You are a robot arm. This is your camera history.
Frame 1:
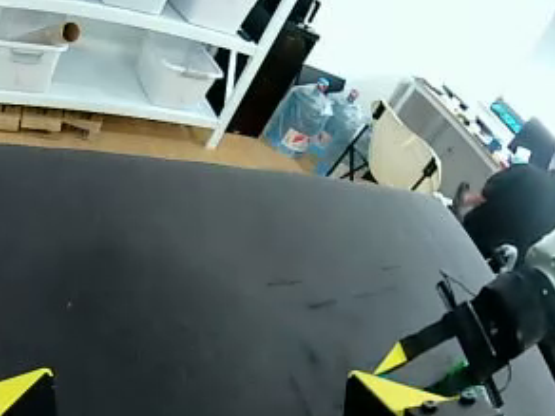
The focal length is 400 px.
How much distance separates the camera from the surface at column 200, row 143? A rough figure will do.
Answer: 1.9 meters
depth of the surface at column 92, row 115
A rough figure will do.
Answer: 1.6 meters
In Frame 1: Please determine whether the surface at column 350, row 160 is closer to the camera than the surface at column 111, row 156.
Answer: nope
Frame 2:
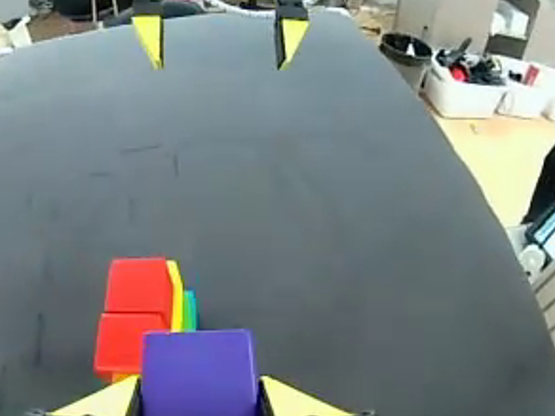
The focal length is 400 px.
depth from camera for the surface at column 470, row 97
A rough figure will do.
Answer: 1.8 meters
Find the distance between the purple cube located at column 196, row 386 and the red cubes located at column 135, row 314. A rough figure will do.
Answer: 0.1 meters
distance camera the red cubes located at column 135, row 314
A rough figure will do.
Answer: 0.2 meters
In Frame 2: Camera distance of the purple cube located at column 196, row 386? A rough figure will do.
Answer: 0.1 meters
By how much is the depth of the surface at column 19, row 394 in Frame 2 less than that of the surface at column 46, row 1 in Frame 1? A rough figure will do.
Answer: 0.8 meters
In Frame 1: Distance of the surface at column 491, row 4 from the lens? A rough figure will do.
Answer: 2.8 meters
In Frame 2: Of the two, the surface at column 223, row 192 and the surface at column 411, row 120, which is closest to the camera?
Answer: the surface at column 223, row 192
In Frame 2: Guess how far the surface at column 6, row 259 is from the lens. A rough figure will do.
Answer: 0.3 meters
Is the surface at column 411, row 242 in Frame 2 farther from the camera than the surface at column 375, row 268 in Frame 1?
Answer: nope
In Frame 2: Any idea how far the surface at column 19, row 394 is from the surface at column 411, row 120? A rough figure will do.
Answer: 0.5 meters
